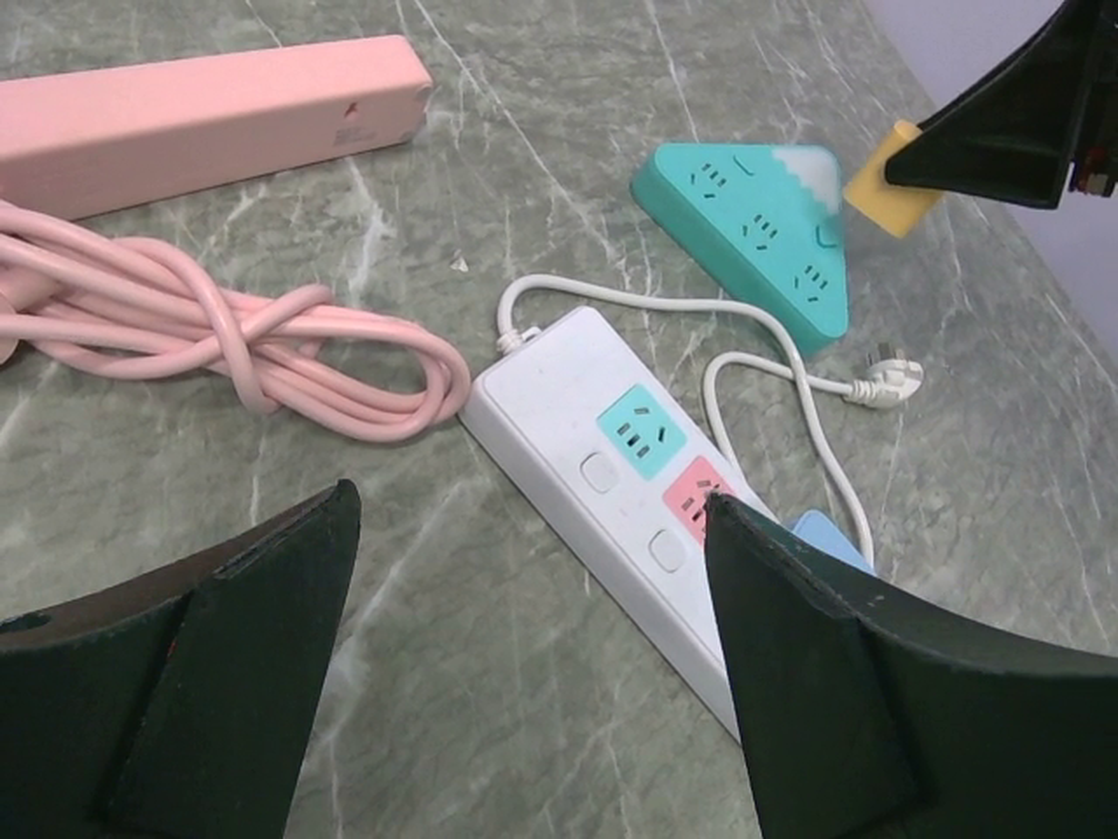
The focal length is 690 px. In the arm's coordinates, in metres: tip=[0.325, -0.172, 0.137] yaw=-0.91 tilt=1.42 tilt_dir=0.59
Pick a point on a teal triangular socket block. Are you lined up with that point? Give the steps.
Teal triangular socket block: at (755, 210)
Spot straight below the gripper: (394, 626)
Gap right in the image ≈ 0.169 m
Gap up in the image ≈ 0.247 m
Image right, in the arm's axes = (cos(yaw), sin(yaw)) = (cos(-0.91), sin(-0.91)) = (0.614, -0.790)
Image up, in the arm's axes = (-sin(yaw), cos(yaw)) = (0.790, 0.614)
Move = gap right × image right + gap up × image up = 0.169 × (0.614, -0.790) + 0.247 × (0.790, 0.614) = (0.299, 0.018) m
New position = tip + move = (0.325, -0.172) + (0.299, 0.018) = (0.624, -0.154) m
Distance to move = √(0.299² + 0.018²) = 0.300 m
Lined up (within 0.02 m)? 0.300 ≥ 0.02, so no
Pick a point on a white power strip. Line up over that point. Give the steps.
White power strip: at (580, 423)
Spot straight below the gripper: (394, 626)
Gap right in the image ≈ 0.059 m
Gap up in the image ≈ 0.081 m
Image right, in the arm's axes = (cos(yaw), sin(yaw)) = (cos(-0.91), sin(-0.91)) = (0.614, -0.790)
Image up, in the arm's axes = (-sin(yaw), cos(yaw)) = (0.790, 0.614)
Move = gap right × image right + gap up × image up = 0.059 × (0.614, -0.790) + 0.081 × (0.790, 0.614) = (0.100, 0.003) m
New position = tip + move = (0.325, -0.172) + (0.100, 0.003) = (0.425, -0.169) m
Distance to move = √(0.100² + 0.003²) = 0.100 m
Lined up before the move (within 0.02 m)? 0.100 ≥ 0.02, so no
